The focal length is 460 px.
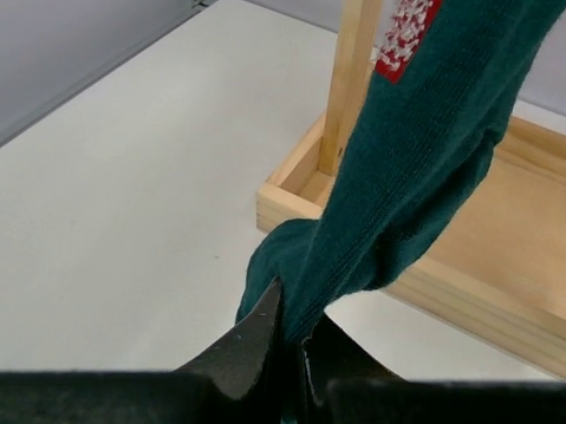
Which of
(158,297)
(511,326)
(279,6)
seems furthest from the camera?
(279,6)

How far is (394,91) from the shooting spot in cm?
7.8

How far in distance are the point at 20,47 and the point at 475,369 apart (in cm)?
58.4

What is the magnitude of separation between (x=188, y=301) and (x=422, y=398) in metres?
0.37

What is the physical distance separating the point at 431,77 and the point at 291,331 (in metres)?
0.06

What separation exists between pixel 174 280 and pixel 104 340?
72 mm

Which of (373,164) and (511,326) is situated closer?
(373,164)

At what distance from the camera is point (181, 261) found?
41.0 cm

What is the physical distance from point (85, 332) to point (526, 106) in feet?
1.83

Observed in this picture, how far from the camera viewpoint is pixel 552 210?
1.502 feet

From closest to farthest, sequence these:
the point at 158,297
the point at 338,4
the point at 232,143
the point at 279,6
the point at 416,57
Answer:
the point at 416,57 → the point at 158,297 → the point at 232,143 → the point at 338,4 → the point at 279,6

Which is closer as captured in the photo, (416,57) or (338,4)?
(416,57)

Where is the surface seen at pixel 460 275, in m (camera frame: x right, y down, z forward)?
(0.136, 0.049, 0.349)

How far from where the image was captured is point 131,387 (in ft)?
0.11

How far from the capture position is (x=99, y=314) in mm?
374

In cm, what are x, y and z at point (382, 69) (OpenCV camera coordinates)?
(1.7, -2.4, 7.9)

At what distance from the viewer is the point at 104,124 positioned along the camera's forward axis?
0.52 metres

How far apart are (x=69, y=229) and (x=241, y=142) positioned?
0.20 meters

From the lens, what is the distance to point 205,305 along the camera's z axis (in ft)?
1.26

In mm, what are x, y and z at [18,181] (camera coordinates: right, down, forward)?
(-261, -30, 463)

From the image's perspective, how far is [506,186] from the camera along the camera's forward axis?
1.565 feet

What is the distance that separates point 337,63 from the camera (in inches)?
15.00

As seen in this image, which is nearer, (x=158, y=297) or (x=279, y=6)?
(x=158, y=297)
